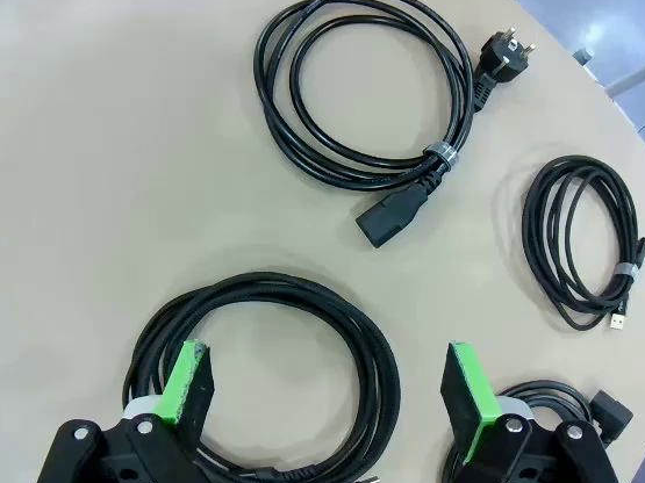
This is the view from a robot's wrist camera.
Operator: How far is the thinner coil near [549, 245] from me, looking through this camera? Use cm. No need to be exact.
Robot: 28 cm.
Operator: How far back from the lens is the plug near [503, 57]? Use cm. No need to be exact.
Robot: 27 cm.
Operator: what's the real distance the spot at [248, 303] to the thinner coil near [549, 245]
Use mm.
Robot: 217 mm.
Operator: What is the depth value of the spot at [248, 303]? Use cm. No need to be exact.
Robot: 25 cm.
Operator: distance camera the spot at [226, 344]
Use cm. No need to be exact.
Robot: 24 cm.
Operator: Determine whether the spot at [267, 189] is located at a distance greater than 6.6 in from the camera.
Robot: Yes.
